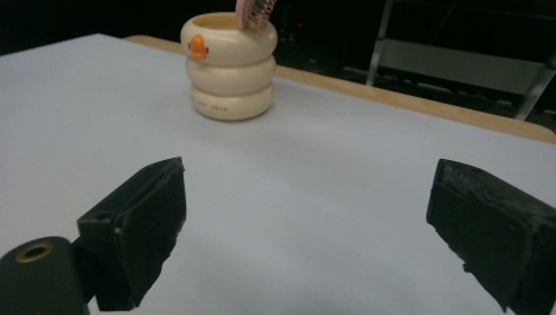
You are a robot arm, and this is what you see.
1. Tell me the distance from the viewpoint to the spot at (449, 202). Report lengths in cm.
That's 8.2 centimeters.
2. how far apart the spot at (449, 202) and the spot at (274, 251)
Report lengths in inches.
My estimate is 5.3 inches.
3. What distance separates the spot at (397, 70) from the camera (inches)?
I'd estimate 62.9 inches.
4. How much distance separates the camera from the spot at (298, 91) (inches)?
About 15.8 inches from the camera.
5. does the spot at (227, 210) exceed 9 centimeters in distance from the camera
yes
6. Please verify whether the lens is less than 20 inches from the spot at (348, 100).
yes
